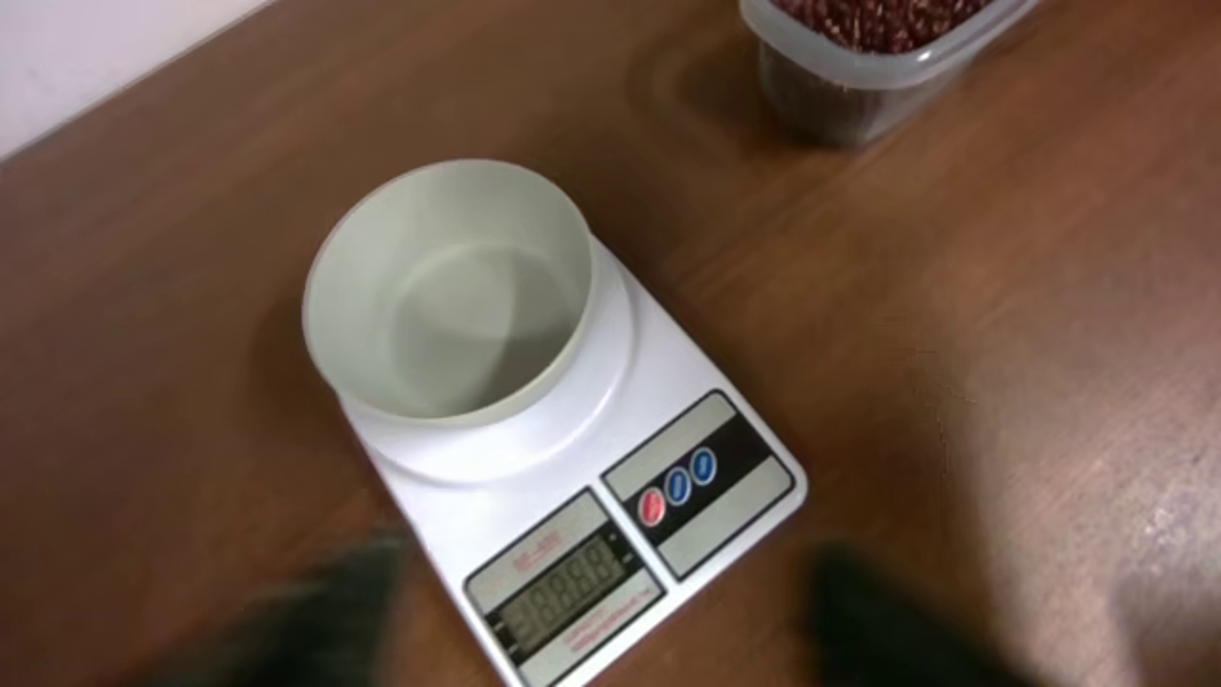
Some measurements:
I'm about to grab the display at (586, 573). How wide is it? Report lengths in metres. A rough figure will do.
0.02 metres
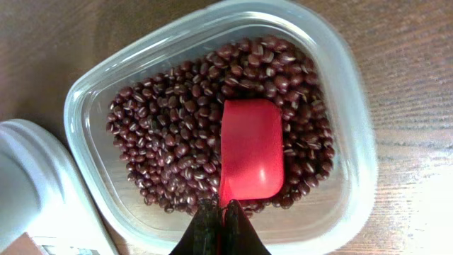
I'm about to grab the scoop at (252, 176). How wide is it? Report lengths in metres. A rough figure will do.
0.03 metres
